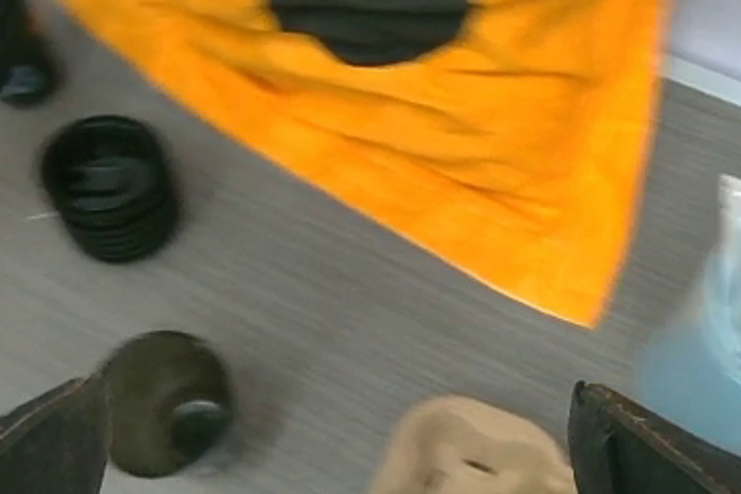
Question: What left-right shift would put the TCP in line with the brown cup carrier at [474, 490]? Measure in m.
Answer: 0.081 metres right.

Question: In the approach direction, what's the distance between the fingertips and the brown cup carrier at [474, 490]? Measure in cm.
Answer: 15.1 centimetres.

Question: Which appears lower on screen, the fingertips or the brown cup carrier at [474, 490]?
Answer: The brown cup carrier at [474, 490].

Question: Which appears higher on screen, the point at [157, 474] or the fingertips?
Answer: The fingertips.

